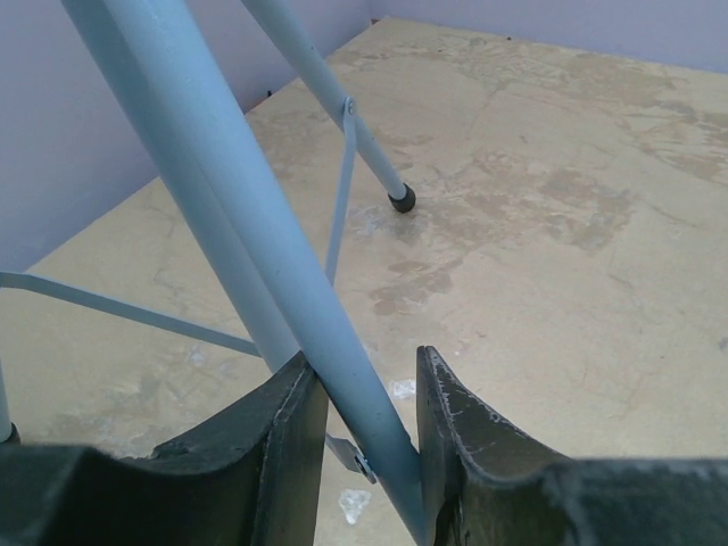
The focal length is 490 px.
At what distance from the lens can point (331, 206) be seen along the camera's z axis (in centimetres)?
41.5

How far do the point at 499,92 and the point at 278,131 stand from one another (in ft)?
0.751

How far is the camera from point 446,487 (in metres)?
0.069

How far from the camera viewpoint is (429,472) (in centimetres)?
9.7

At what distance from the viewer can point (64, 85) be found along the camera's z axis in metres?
0.403

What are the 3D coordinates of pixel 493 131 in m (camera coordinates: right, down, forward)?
(0.120, -0.131, 0.448)

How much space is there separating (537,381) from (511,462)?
0.234m

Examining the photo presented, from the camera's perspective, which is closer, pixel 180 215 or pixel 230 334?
pixel 230 334

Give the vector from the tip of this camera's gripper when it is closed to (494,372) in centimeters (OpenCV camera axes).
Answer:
(7.5, 3.5, 14.2)

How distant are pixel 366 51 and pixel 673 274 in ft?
1.451

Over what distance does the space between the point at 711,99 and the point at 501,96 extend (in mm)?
191

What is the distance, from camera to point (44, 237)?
0.429m

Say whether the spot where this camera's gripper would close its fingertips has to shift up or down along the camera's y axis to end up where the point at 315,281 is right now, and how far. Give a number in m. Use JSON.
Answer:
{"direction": "up", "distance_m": 0.023}

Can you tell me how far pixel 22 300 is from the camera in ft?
1.340

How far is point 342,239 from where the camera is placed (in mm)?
388

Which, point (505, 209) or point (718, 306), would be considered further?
point (505, 209)

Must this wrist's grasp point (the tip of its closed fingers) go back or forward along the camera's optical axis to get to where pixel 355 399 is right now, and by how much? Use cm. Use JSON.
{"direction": "back", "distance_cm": 3.8}

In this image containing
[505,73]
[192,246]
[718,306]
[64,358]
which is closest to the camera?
[718,306]

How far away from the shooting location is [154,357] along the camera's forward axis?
13.58 inches

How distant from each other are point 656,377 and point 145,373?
32.2cm

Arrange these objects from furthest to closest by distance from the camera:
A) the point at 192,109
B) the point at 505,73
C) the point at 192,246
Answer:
the point at 505,73
the point at 192,246
the point at 192,109

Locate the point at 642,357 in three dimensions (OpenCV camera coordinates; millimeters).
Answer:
(165, 50, 278)

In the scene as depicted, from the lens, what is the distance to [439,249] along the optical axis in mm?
363

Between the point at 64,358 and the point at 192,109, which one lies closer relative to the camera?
the point at 192,109

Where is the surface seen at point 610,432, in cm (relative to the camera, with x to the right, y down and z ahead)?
(13.3, 8.6, 25.4)

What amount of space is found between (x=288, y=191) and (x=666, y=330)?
1.027 ft

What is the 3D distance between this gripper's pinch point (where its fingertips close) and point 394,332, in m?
0.176
